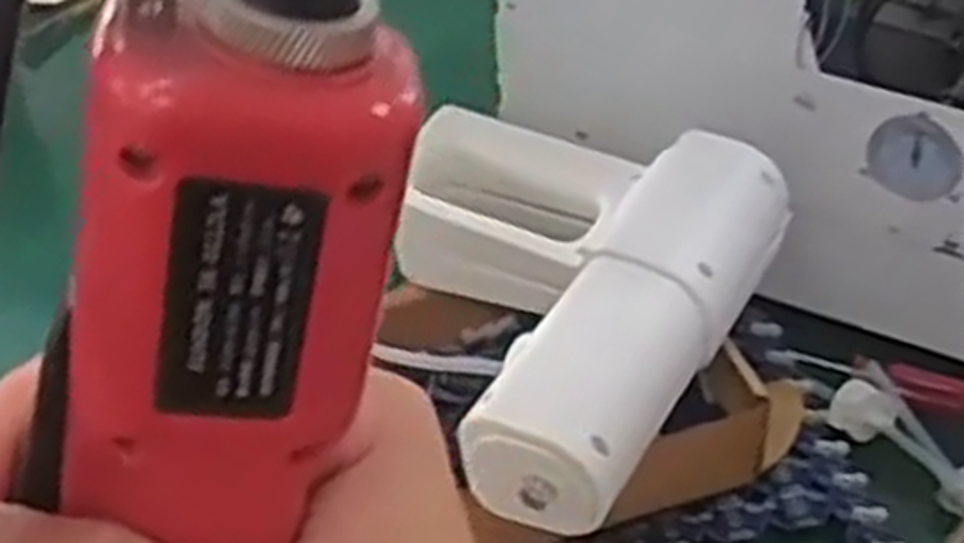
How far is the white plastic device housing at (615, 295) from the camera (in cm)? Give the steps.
Edges: (569, 141), (569, 536)
True size ≈ 17.1 cm
Apparent size = 536 - 141 = 395 px
Focal length ≈ 1390 px
Distance from the camera = focal length · true size / apparent size = 1390 · 17.1 / 395 = 60.2 cm
